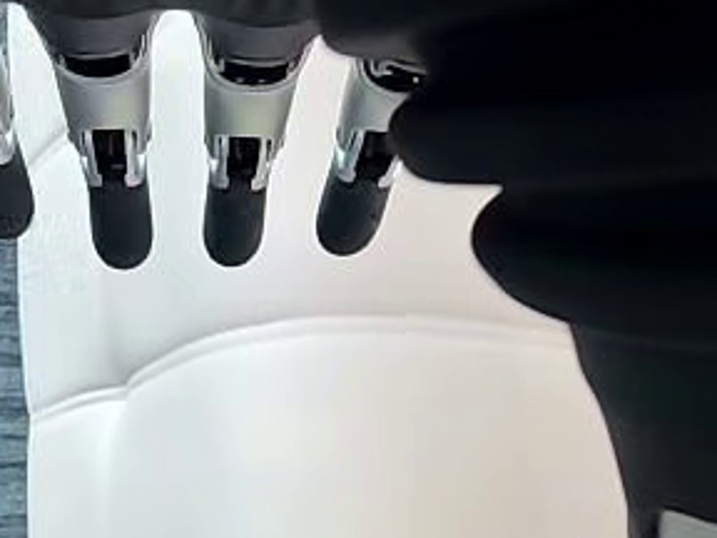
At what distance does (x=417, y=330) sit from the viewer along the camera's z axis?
1.205ft

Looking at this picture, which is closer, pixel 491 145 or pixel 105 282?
pixel 491 145

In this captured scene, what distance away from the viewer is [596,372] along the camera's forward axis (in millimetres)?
69

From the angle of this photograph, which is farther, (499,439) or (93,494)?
(93,494)

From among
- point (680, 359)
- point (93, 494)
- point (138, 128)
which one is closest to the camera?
point (680, 359)

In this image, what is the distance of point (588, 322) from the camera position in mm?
65

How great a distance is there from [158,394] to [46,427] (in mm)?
182

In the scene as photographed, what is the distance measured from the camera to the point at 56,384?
1.883 ft

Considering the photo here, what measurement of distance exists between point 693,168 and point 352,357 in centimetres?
32.5

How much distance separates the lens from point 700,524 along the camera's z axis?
65 mm

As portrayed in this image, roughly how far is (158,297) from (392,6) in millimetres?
436

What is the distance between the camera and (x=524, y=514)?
0.358 metres

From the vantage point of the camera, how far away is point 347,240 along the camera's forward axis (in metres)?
0.183

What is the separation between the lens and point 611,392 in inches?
2.68

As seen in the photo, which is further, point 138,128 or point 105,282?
point 105,282

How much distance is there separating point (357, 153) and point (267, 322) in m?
0.258

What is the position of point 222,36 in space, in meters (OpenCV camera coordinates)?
(-0.022, -0.037, 0.125)

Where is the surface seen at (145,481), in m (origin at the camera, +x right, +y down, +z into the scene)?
(-0.132, 0.132, 0.444)

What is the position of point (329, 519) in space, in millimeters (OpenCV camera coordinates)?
(-14, 124, 361)

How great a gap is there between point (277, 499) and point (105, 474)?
0.582 ft

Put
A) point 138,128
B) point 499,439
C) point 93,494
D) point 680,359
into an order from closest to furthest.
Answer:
point 680,359 < point 138,128 < point 499,439 < point 93,494

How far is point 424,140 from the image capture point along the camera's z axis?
0.065 metres
